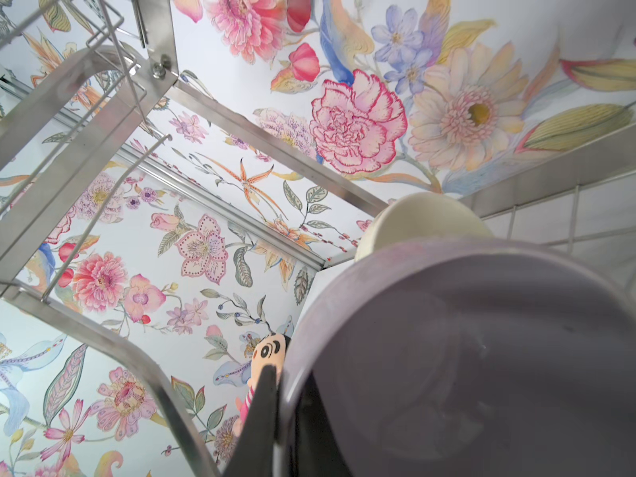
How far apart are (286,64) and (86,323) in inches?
12.59

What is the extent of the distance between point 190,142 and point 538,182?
0.561 m

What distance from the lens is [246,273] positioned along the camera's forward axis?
72.3 cm

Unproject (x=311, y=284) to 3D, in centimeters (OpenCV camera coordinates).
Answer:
(-2.7, 12.3, 79.0)

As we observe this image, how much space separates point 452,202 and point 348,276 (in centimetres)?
15.3

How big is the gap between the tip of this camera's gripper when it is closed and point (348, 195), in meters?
0.198

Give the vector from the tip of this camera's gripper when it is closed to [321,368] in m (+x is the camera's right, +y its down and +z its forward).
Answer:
(0.015, 0.008, 0.027)

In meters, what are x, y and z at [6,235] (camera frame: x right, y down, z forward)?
(-0.196, -0.001, 0.142)

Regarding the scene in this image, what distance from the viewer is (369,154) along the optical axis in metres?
0.389

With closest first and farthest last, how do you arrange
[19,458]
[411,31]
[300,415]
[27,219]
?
[300,415] → [27,219] → [411,31] → [19,458]

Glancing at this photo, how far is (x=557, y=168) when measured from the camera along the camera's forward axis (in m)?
0.195

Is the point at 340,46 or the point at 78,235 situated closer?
the point at 340,46

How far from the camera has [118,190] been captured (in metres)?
0.636

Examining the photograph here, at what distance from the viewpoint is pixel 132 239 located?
626mm

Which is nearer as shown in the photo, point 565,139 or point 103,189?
point 565,139

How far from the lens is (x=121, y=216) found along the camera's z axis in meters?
0.627

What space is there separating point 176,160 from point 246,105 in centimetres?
33.5

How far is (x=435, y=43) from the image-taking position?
0.824 feet

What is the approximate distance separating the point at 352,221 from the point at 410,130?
24.0 cm

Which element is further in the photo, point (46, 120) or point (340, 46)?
point (340, 46)

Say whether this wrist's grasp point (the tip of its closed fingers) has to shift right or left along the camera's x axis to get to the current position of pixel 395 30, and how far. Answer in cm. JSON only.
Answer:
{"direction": "right", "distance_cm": 8.5}

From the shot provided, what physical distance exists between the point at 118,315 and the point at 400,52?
728mm

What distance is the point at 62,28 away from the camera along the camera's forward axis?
1.241 feet

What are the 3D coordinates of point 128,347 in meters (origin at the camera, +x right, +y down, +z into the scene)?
(-0.132, 0.071, 0.172)

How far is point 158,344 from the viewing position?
23.91 inches

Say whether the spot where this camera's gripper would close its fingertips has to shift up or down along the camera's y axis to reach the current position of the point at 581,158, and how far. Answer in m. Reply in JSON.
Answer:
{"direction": "up", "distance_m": 0.092}

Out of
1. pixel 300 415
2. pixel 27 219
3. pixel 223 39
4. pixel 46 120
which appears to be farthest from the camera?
pixel 223 39
